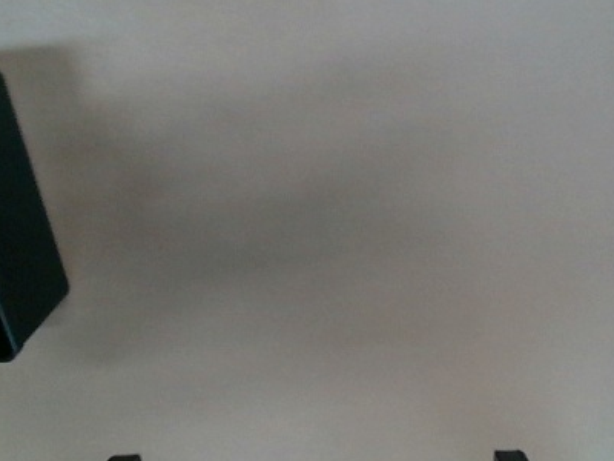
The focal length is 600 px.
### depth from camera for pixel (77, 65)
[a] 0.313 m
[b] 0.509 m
[b]

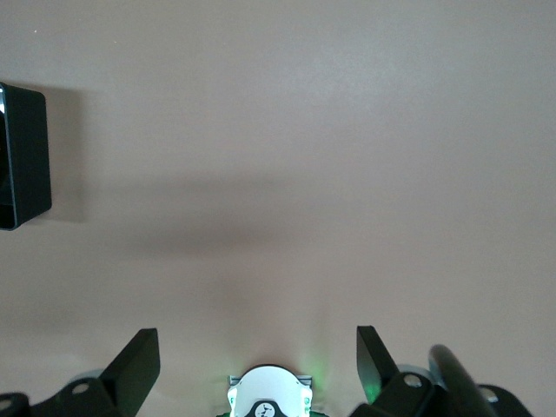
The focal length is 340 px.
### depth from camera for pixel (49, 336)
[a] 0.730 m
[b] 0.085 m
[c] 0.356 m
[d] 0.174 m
[a]

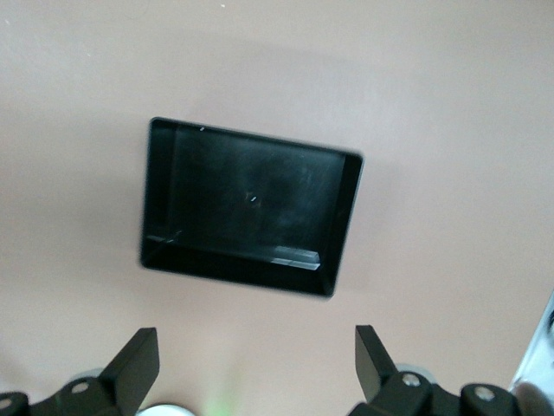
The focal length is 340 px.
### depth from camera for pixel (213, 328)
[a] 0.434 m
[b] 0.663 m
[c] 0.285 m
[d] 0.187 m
[b]

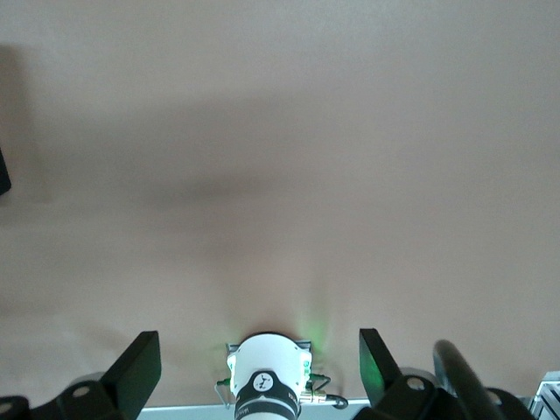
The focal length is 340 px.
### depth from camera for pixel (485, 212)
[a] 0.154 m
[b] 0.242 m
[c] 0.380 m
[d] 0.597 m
[d]

